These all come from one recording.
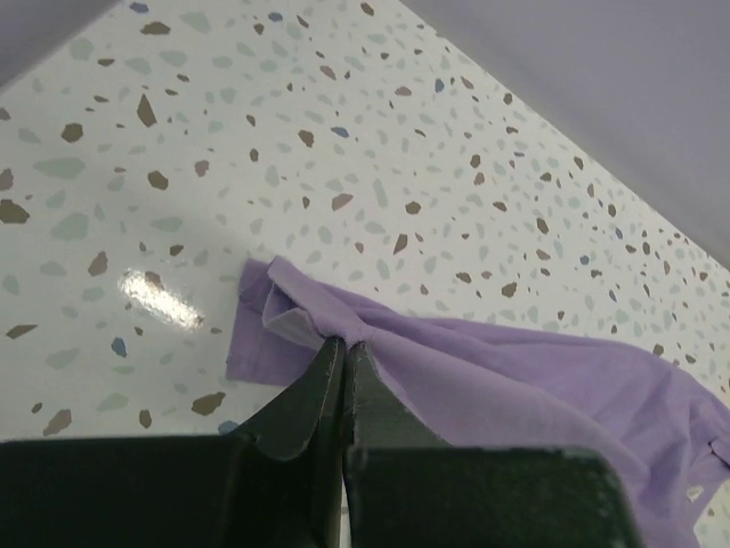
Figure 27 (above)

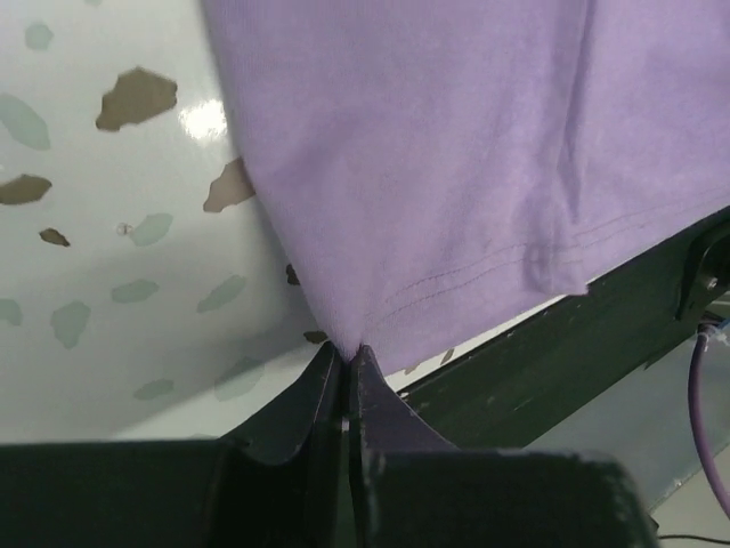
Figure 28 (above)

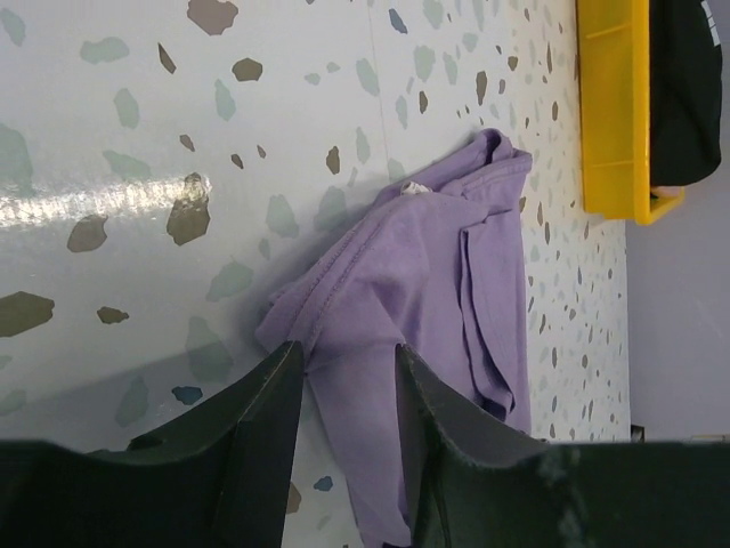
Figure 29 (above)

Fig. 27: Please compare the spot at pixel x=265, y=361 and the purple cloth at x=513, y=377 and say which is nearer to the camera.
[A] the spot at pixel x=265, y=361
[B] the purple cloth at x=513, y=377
A
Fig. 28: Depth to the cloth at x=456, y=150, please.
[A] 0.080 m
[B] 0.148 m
B
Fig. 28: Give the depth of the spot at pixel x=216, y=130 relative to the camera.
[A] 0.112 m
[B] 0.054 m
A
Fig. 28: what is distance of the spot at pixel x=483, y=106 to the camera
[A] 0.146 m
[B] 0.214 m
A
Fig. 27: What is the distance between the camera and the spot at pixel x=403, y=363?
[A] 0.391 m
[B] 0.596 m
A
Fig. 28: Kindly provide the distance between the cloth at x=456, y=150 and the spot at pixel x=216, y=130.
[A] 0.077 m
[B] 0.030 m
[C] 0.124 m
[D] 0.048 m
A
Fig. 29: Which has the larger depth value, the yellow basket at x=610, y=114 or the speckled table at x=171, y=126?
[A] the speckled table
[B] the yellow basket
B
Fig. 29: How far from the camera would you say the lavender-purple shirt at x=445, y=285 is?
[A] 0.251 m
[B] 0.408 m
A
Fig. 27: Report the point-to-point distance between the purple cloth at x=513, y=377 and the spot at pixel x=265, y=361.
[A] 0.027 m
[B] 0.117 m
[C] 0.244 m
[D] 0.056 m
C
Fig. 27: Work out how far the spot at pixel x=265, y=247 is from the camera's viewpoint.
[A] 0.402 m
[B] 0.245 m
A
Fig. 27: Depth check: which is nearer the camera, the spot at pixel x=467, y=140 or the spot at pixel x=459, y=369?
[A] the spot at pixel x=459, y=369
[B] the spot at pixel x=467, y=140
A
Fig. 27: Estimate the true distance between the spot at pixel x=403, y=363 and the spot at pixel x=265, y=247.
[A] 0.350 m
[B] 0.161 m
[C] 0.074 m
B
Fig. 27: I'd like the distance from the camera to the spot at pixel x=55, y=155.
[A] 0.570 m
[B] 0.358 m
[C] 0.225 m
B
